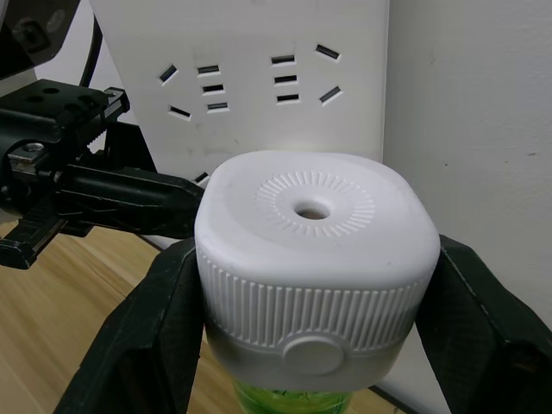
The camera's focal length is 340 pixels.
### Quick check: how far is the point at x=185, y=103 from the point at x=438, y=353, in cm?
9.9 centimetres

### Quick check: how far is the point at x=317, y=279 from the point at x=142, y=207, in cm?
7.6 centimetres

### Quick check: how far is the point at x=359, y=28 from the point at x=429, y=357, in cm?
8.6 centimetres

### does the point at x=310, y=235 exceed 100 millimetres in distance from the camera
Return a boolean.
false

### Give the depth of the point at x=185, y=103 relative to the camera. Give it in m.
0.108 metres

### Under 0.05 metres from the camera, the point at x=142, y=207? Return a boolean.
false

